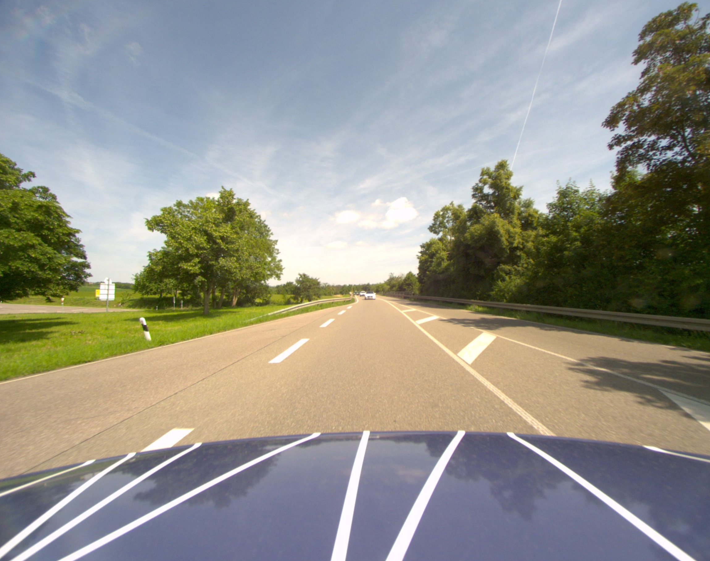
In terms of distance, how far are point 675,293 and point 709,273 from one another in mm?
1361

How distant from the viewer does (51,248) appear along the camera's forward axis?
14.4 metres

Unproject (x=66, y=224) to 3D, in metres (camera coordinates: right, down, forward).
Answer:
(-15.03, -2.90, 15.46)

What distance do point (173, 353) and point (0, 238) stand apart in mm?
9777

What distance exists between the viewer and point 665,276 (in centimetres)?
980

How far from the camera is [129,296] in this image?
7395 centimetres

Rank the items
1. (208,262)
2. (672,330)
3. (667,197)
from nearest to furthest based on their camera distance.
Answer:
(672,330), (667,197), (208,262)

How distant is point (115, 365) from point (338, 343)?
587cm

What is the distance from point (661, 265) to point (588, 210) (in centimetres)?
581

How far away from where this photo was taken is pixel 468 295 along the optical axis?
1022 inches

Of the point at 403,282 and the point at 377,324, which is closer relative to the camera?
the point at 377,324

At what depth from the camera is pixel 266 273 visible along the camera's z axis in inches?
1507

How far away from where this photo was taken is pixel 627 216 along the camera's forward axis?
1399 cm

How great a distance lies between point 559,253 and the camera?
15.1m

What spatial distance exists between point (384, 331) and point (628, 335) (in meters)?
8.25

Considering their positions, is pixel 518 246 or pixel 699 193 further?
pixel 518 246

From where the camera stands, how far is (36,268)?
12.5m

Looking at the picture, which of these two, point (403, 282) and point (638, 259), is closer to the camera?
point (638, 259)

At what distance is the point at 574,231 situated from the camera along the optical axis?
1567cm

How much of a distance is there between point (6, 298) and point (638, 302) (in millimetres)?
43974

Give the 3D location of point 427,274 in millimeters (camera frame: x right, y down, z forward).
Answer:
(9894, -733, 37936)

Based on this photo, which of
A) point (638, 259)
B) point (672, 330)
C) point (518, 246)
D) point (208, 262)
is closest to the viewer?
point (672, 330)

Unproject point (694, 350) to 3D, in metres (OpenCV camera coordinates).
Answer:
(8.91, 1.83, 6.90)
